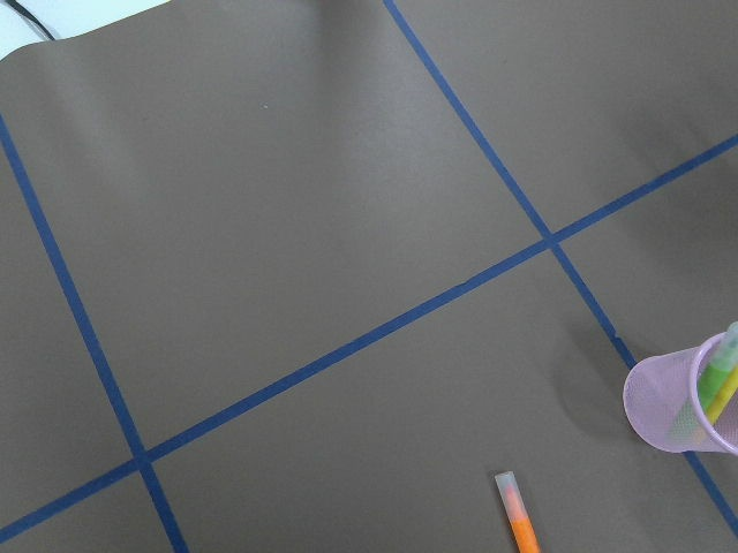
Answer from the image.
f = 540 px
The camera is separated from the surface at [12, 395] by 43cm.
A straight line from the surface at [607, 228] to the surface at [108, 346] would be 46cm long.
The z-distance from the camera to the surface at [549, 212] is 51cm.
